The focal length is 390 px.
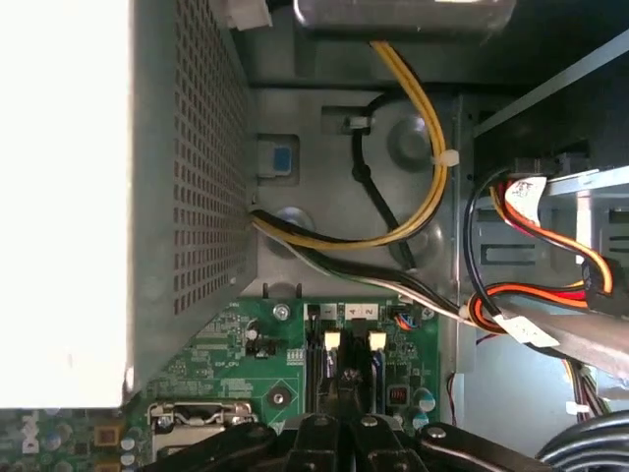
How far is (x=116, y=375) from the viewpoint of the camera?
50 millimetres

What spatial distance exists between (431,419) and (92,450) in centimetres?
16.8

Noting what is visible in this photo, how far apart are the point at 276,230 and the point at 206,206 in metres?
0.080

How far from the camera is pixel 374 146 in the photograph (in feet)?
0.674

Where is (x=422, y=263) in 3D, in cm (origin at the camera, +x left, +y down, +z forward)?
(-5.8, 1.1, 20.7)

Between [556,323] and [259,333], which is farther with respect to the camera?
[259,333]

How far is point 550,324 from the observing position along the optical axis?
0.120 meters

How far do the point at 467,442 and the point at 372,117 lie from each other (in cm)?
15.8

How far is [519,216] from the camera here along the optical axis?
0.467 ft

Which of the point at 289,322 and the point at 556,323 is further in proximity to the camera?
the point at 289,322

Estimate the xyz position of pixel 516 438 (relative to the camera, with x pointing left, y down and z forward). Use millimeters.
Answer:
(-113, 109, 214)

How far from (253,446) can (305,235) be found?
0.302 ft

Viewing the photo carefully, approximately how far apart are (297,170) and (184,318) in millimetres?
139

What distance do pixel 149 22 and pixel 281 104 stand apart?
0.493 ft

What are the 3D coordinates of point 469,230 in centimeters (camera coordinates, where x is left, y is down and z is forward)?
(-5.6, -0.4, 14.0)

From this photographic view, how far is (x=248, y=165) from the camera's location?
0.165 meters

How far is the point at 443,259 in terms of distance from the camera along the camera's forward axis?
0.207 meters

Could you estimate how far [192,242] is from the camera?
3.20 inches

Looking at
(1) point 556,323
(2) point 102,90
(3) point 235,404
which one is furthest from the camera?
(3) point 235,404

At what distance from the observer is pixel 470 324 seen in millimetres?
184

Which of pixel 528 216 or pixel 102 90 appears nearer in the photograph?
pixel 102 90

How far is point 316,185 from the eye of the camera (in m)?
0.204

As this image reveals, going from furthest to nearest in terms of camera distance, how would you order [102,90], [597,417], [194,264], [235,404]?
[235,404] → [597,417] → [194,264] → [102,90]
